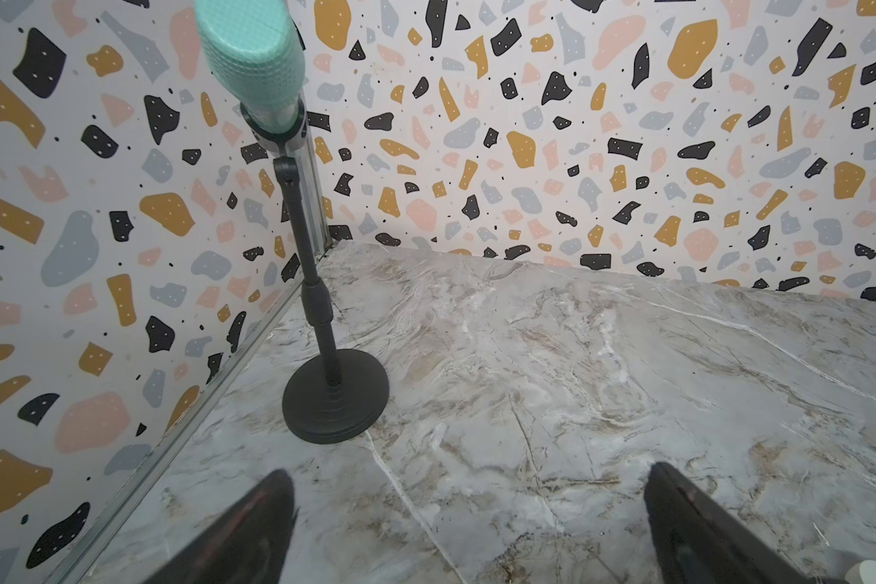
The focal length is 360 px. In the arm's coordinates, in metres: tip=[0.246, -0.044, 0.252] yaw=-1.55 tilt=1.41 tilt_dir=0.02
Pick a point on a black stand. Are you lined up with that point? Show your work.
Black stand: pixel (338, 388)
Going straight down, the gripper lands: below the image
Offset right in the image ≈ -0.127 m
Offset up in the image ≈ 0.216 m
Image right, in the arm's axes = (cos(yaw), sin(yaw)) = (cos(-1.55), sin(-1.55)) = (0.021, -1.000)
Image up, in the arm's axes = (-sin(yaw), cos(yaw)) = (1.000, 0.021)
Move = offset right × image right + offset up × image up = -0.127 × (0.021, -1.000) + 0.216 × (1.000, 0.021) = (0.213, 0.132) m
Goal = tip + move = (0.246, -0.044) + (0.213, 0.132) = (0.459, 0.088) m
Length of the move = √(0.213² + 0.132²) = 0.251 m
Lined up (within 0.02 m)? 0.251 ≥ 0.02, so no
